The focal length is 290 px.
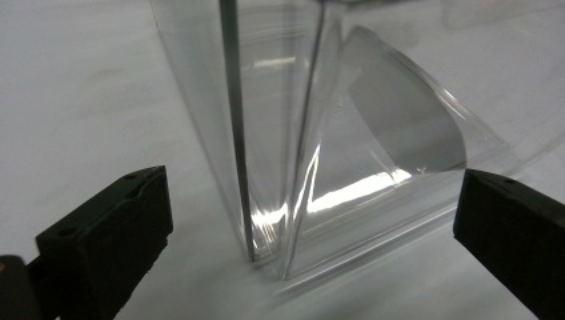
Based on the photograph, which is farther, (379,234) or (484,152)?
(484,152)

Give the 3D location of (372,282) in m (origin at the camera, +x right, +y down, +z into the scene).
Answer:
(0.035, 0.048, 0.113)

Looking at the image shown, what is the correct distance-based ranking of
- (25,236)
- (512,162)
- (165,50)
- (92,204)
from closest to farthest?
(92,204) < (25,236) < (512,162) < (165,50)

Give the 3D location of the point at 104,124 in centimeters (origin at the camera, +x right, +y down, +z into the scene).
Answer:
(-9.5, -1.9, 15.3)

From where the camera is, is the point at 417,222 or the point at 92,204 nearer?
the point at 92,204

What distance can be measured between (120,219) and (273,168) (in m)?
0.084

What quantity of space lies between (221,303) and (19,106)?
156 mm

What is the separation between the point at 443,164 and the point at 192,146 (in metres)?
0.129

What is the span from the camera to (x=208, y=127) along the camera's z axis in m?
0.156

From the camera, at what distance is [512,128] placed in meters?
0.173

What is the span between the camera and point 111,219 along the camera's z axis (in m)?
0.062

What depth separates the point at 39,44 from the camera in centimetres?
19.1

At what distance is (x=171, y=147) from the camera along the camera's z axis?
5.78 inches

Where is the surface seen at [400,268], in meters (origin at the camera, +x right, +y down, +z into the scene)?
(0.048, 0.044, 0.117)

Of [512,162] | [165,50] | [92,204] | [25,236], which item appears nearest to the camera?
[92,204]

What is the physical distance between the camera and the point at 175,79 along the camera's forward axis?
17.9cm

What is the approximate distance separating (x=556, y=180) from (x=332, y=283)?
0.439 ft

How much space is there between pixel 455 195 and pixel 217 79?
0.148 m

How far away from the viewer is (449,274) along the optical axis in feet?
0.383

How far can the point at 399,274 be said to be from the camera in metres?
0.116

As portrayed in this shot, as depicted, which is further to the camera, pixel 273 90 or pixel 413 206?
pixel 273 90

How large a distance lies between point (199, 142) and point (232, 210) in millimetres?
44

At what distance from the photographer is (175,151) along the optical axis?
5.72 inches
